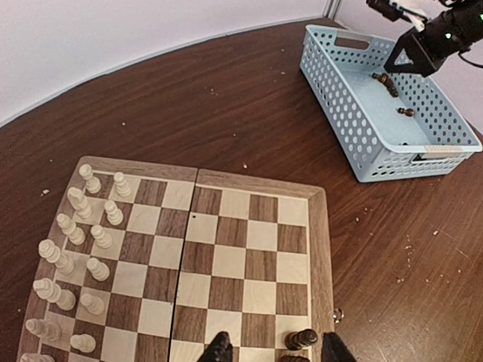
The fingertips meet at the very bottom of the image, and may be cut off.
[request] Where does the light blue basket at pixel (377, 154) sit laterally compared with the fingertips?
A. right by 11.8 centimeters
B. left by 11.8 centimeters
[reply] A
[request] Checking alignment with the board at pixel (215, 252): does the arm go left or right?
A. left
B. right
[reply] A
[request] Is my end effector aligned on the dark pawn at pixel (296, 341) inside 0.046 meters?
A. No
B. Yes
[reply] A
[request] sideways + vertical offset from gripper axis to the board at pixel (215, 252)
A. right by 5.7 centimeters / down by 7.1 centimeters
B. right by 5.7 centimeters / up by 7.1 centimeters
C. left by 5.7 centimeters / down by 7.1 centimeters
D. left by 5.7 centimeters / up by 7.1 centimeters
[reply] C
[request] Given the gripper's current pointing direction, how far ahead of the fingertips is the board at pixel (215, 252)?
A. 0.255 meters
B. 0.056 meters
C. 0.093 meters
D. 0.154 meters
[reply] D
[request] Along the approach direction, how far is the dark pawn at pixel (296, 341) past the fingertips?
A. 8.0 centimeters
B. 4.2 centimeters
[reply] A
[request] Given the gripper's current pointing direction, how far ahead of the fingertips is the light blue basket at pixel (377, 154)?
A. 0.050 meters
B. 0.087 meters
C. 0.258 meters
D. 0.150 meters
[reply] C
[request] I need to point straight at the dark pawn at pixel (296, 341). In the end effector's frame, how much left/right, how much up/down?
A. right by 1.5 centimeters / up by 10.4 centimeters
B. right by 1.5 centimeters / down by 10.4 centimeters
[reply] B
